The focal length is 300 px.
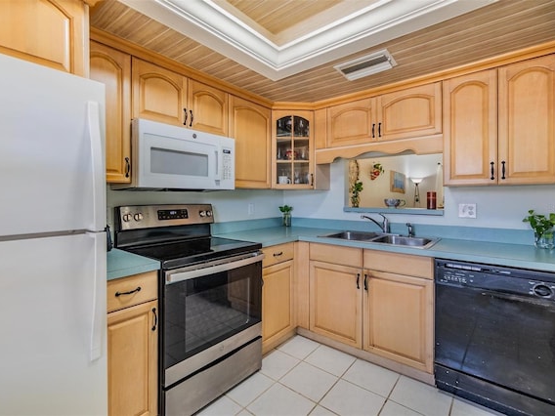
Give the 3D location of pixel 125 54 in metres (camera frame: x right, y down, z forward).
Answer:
(-0.91, -0.92, 1.74)

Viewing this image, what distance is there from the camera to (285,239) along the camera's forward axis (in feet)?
7.99

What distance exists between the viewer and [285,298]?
2.49 metres

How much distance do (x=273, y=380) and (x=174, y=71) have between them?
2.21m

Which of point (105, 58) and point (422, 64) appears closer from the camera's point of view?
point (105, 58)

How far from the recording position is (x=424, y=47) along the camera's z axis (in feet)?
5.95

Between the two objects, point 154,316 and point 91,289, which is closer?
point 91,289

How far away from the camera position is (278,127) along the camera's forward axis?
2.85 meters

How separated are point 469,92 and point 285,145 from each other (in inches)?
59.6

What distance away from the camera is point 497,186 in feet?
7.02

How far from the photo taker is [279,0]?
1.77 meters

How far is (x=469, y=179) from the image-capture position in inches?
83.1

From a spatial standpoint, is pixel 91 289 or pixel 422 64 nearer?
pixel 91 289

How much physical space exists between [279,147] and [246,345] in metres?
1.78

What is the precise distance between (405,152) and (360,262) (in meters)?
1.01

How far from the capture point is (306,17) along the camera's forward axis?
193 cm

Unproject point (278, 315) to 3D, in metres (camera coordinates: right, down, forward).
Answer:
(0.01, 0.88, 2.42)

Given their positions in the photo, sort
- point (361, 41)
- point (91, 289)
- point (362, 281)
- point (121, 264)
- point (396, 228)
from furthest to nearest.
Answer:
point (396, 228), point (362, 281), point (361, 41), point (121, 264), point (91, 289)

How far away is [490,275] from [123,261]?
2043 millimetres

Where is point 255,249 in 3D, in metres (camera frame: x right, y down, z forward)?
(-0.16, 0.29, 2.08)

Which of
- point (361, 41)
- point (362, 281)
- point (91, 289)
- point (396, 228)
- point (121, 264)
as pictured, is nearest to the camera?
point (91, 289)

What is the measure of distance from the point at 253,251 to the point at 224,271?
291 mm

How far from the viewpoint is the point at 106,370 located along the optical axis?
123 centimetres
